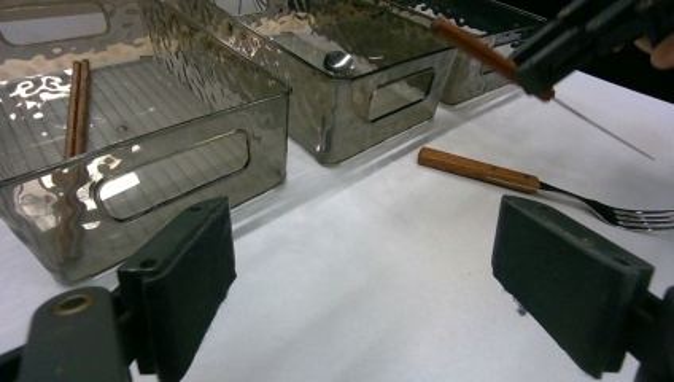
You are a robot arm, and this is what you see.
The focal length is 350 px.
(1) Which of the surface at column 326, row 268 and the surface at column 635, row 252 is the camera farther from?
Solution: The surface at column 635, row 252
(2) Let me know whether the surface at column 577, row 188 is farther from the camera than 13 centimetres.
Solution: Yes
(3) Estimate how far from the lens the surface at column 466, row 212 is. (Unit: cm) No need to be exact. Write numbers in words.
Solution: Twenty-six centimetres
